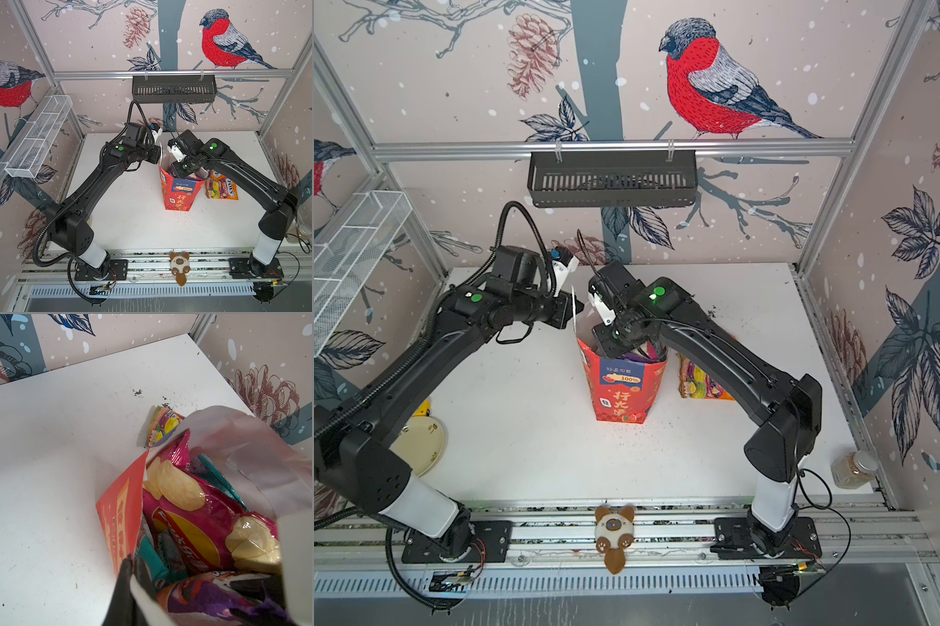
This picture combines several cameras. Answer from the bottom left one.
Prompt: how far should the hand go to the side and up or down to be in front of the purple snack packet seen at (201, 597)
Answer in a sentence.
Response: For the TCP to aim directly at the purple snack packet seen at (201, 597), the required in-plane correction is 5.7 centimetres to the right and 6.3 centimetres down.

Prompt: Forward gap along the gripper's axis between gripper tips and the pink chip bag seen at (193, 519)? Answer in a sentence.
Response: The approach depth from the fingertips to the pink chip bag seen at (193, 519) is about 7.8 centimetres.

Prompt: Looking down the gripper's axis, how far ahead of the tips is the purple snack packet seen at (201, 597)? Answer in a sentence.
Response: Only counting the approach direction, the purple snack packet seen at (201, 597) is forward of the fingertip plane by 1.9 centimetres.

